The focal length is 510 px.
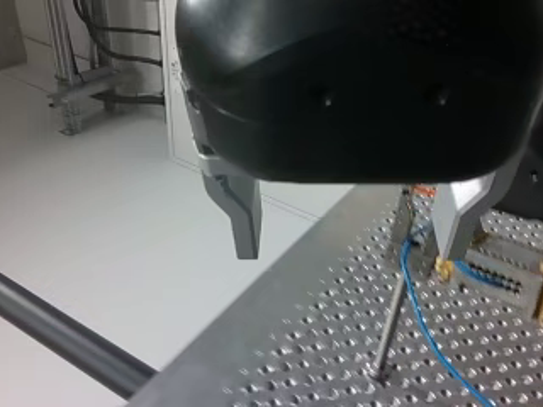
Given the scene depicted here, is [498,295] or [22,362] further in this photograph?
[22,362]

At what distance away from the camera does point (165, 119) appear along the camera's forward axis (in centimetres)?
223.5

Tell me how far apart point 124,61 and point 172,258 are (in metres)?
0.979

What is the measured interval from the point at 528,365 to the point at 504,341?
2.6 cm

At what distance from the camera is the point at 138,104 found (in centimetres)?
224.3

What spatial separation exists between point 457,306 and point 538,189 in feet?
0.773

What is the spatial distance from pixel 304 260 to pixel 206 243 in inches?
44.59

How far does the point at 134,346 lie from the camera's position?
4.216 ft

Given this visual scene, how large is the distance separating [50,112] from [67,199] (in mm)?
655

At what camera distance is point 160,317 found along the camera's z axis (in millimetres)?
1356

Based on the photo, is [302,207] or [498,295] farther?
[302,207]

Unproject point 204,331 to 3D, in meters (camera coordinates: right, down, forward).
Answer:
(-0.052, 0.101, 0.408)

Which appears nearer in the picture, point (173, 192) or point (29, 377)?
point (29, 377)

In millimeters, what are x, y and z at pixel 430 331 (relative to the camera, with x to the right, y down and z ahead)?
(132, 107, 420)

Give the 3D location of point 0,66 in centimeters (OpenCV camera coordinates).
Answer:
(-124.9, -63.2, 251.2)

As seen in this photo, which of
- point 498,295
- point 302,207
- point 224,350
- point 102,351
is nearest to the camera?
point 498,295

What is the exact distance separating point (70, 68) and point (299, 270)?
1.762m

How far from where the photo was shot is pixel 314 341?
1.332ft

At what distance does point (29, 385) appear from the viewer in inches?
47.43

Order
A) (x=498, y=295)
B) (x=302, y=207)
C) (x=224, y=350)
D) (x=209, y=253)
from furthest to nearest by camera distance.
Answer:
(x=302, y=207) → (x=209, y=253) → (x=224, y=350) → (x=498, y=295)

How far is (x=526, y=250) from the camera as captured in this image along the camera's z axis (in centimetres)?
26.0

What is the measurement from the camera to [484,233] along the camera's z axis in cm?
27.6

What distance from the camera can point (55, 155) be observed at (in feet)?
6.375
